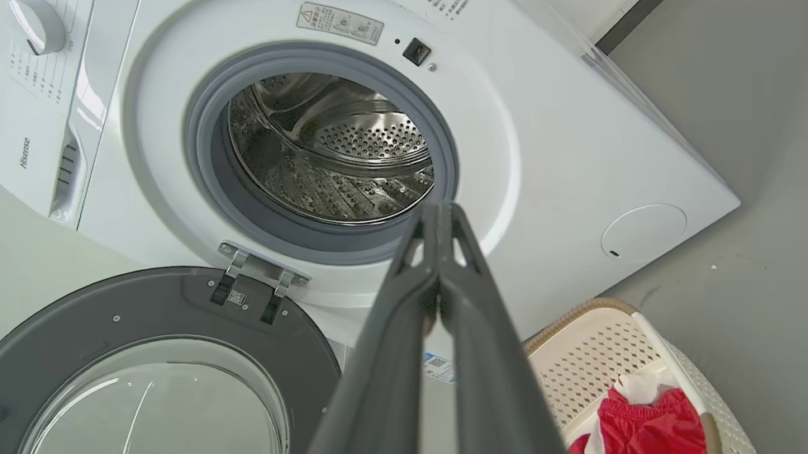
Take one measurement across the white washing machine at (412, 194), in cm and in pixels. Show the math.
Physical span ≈ 96.0 cm
Endpoints: (15, 194), (733, 194)
Span in the image = 733 - 15 = 718 px
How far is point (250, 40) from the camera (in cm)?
41.4
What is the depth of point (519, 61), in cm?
40.4
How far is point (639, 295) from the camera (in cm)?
61.9
